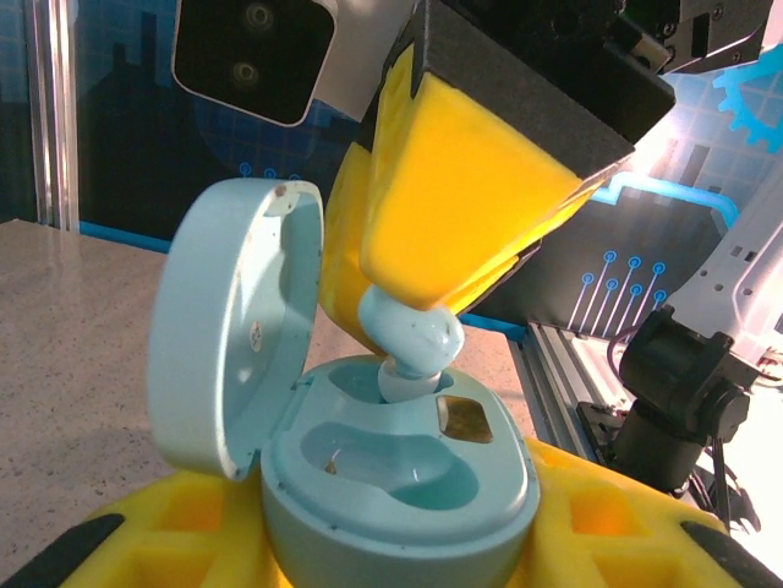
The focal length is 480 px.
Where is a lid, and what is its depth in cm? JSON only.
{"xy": [235, 251], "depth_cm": 5.8}
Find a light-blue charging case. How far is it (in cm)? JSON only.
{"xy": [414, 493], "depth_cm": 6.6}
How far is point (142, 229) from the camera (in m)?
0.73
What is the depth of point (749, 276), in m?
0.35
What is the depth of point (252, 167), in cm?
67.8
